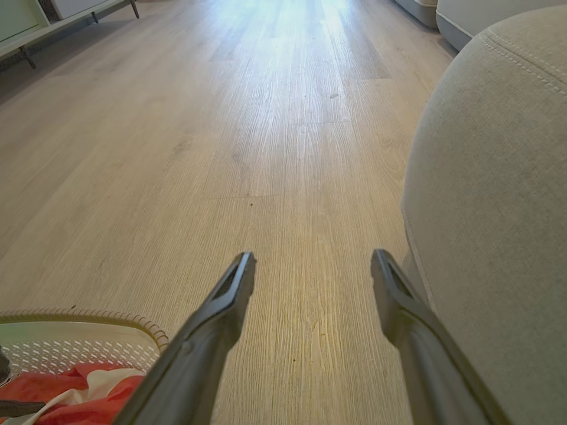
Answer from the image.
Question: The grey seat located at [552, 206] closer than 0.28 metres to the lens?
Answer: yes

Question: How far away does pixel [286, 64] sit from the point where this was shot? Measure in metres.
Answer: Its depth is about 1.214 metres.

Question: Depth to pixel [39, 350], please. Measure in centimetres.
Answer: Looks like 32.1 centimetres.

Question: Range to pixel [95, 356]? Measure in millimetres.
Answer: Close to 321 millimetres.

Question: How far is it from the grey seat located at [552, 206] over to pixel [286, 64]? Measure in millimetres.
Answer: About 1242 millimetres.

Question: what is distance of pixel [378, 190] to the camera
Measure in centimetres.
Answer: Approximately 60.4 centimetres.

